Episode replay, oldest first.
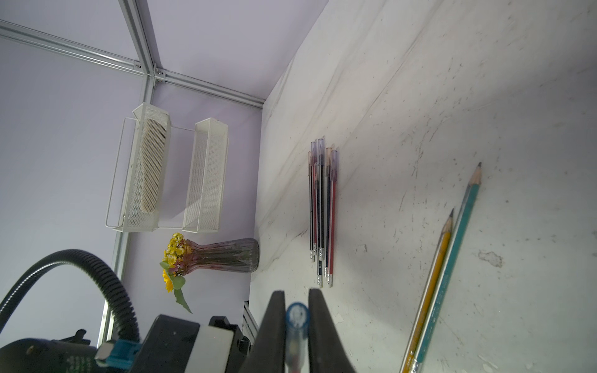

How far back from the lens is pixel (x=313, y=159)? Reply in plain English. Maybe 39.9cm.
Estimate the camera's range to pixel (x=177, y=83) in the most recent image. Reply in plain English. That's 73.7cm.
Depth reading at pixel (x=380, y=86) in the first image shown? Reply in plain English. The camera is 27.3cm from pixel (x=380, y=86) in the first image shown.
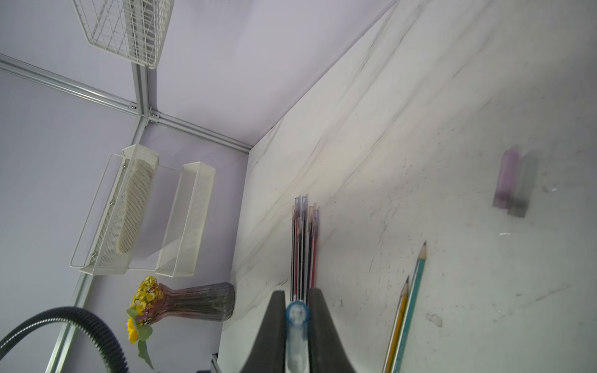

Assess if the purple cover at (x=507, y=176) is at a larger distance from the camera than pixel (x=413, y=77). no
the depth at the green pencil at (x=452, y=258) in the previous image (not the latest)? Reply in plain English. I'd estimate 17.4cm.
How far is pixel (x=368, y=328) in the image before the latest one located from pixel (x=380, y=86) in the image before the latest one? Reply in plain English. Around 27.9cm.
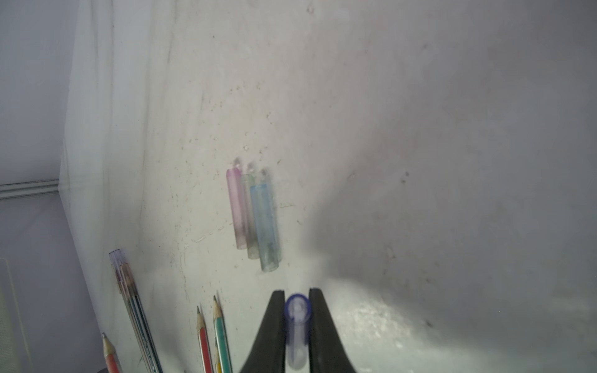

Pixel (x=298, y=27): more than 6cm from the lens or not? yes
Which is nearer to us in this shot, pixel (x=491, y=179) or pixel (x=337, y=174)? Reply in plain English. Pixel (x=491, y=179) is nearer the lens.
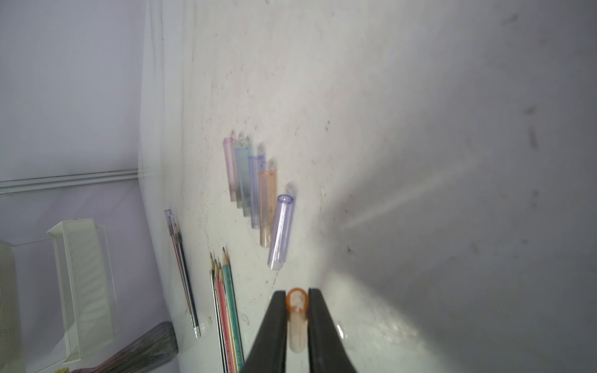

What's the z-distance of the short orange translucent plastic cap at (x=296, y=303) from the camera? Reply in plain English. That's 8.6cm.
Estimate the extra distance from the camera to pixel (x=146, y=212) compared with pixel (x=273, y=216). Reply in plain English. Pixel (x=146, y=212) is 61.9cm farther back.
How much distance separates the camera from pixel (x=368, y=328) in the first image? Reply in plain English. 24.7cm.
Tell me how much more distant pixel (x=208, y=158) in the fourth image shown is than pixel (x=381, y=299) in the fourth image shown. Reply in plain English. Looks like 12.8cm.
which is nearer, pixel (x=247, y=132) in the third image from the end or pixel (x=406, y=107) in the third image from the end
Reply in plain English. Pixel (x=406, y=107) in the third image from the end.
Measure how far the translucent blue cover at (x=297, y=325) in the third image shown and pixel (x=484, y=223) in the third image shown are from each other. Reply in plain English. Close to 7.1cm.
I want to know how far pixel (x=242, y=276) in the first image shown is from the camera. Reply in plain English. Roughly 77.1cm from the viewpoint.
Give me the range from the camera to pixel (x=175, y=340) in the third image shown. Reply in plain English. 24.7cm or so.
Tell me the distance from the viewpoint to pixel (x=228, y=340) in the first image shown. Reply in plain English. It's 12.2cm away.
